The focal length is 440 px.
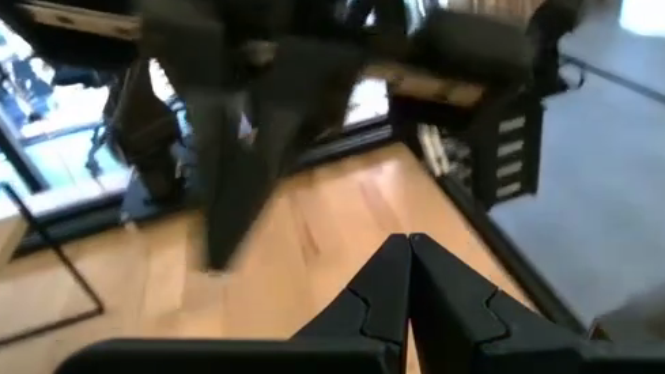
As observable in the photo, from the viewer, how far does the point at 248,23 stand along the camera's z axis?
0.150 meters

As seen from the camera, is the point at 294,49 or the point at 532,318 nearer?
the point at 532,318

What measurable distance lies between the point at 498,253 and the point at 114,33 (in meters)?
0.407

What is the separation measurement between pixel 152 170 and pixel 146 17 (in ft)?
1.675

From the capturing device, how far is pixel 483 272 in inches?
17.35

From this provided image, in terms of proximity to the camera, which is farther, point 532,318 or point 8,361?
point 8,361

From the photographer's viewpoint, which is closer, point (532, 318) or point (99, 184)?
point (532, 318)

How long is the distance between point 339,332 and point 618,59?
124.78 inches

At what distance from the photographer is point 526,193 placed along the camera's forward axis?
0.765 metres

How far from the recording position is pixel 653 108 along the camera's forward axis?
81.32 inches

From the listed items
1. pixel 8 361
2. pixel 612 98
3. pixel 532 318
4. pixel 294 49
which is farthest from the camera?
pixel 612 98

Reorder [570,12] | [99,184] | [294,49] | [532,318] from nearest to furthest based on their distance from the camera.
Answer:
[532,318]
[294,49]
[570,12]
[99,184]

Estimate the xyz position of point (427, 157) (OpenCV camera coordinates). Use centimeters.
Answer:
(13.2, -4.1, 59.9)

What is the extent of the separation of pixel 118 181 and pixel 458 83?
0.670 metres

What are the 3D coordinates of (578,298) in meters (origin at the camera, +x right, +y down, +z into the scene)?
(0.758, 0.344, 1.306)

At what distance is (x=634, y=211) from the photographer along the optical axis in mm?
1545

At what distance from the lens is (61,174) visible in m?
2.381

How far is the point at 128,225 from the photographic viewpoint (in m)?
0.623

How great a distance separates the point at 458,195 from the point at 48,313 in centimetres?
50.4

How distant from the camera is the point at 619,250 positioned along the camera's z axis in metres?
1.419

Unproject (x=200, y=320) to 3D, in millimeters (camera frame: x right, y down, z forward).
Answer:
(-137, 139, 474)

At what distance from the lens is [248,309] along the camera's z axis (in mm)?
471

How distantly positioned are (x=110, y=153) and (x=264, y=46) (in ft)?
1.601
